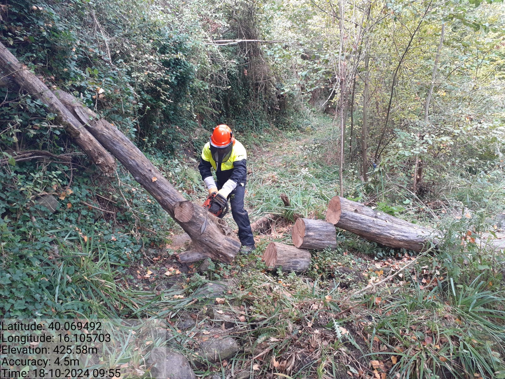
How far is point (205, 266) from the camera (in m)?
3.516
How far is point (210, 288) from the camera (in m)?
3.205
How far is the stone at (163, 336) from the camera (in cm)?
266.0
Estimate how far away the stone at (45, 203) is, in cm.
319.1
